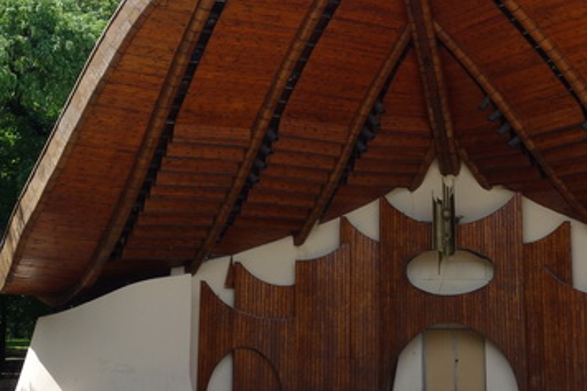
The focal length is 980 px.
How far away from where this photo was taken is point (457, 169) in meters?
20.9

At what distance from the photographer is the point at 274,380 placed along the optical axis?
2021 centimetres

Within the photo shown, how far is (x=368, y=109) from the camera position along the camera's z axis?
63.0 feet

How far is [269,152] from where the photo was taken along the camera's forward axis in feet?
61.8

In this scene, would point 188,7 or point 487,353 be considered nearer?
point 188,7

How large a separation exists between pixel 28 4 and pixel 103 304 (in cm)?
818

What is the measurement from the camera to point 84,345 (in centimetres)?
2009

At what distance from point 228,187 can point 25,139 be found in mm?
8272

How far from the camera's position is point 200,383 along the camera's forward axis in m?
20.1

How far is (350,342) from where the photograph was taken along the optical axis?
2042 cm

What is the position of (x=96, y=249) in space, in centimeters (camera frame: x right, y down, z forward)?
(-378, 102, 1932)

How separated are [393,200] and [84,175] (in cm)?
716

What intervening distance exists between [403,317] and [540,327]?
2819 mm

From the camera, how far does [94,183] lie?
17.2 metres

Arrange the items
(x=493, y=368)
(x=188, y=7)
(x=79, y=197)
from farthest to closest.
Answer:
(x=493, y=368)
(x=79, y=197)
(x=188, y=7)

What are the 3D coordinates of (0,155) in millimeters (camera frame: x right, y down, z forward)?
(-7308, -1022, 25029)

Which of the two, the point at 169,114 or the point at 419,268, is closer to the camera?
the point at 169,114

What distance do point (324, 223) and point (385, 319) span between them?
2.38 m

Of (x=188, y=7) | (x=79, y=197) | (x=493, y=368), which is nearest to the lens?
(x=188, y=7)

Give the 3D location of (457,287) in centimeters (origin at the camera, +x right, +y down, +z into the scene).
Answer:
(347, 193, 2073)

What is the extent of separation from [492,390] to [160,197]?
25.8 feet

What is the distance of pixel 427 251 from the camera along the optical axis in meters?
21.0

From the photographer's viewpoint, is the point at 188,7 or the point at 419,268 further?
the point at 419,268
